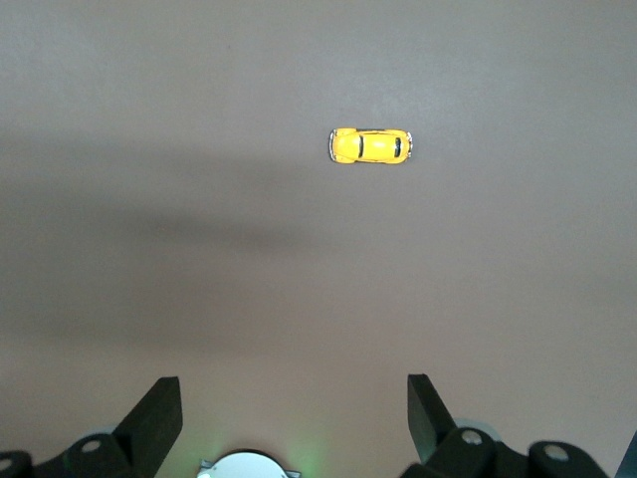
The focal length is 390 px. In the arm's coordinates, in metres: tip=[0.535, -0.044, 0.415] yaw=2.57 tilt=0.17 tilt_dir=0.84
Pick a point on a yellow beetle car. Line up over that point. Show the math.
Yellow beetle car: at (352, 144)
Where the gripper would land: (317, 203)
Error right in the image ≈ 0.049 m
Error up in the image ≈ 0.083 m
Image right, in the arm's axes = (cos(yaw), sin(yaw)) = (cos(2.57), sin(2.57)) = (-0.841, 0.541)
Image up, in the arm's axes = (-sin(yaw), cos(yaw)) = (-0.541, -0.841)
Move = error right * image right + error up * image up = 0.049 * (-0.841, 0.541) + 0.083 * (-0.541, -0.841) = (-0.086, -0.043) m
Goal = tip + move = (0.535, -0.044) + (-0.086, -0.043) = (0.449, -0.087) m
Distance to move = sqrt((-0.086)^2 + (-0.043)^2) = 0.096 m
Lined up already (within 0.02 m)? 0.096 >= 0.02, so no
